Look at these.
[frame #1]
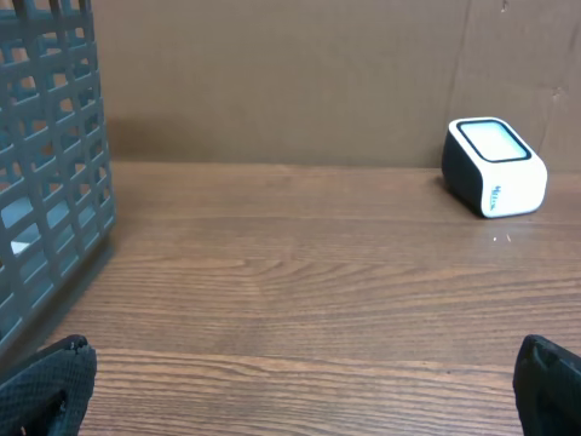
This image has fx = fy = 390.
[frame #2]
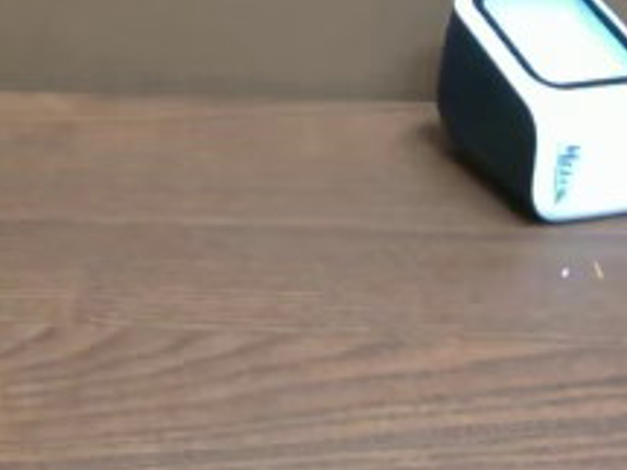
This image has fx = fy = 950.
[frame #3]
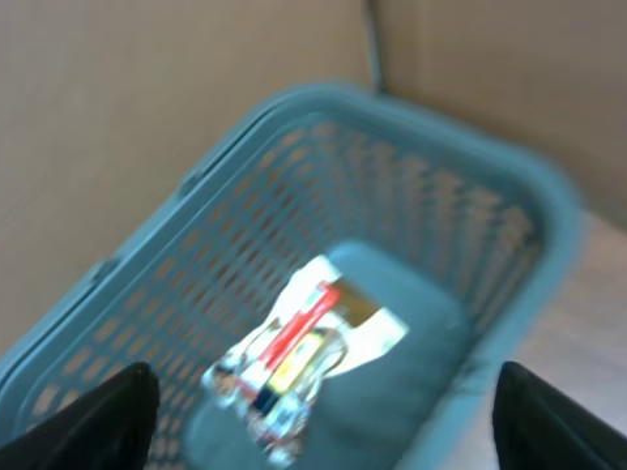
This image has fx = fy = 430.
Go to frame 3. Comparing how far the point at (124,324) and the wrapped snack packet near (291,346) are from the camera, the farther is the wrapped snack packet near (291,346).
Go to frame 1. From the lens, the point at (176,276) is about thirty-nine centimetres away.
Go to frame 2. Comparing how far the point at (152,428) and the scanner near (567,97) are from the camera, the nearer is the point at (152,428).
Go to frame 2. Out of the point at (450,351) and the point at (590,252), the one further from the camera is the point at (590,252).
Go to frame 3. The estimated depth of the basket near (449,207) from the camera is forty centimetres.
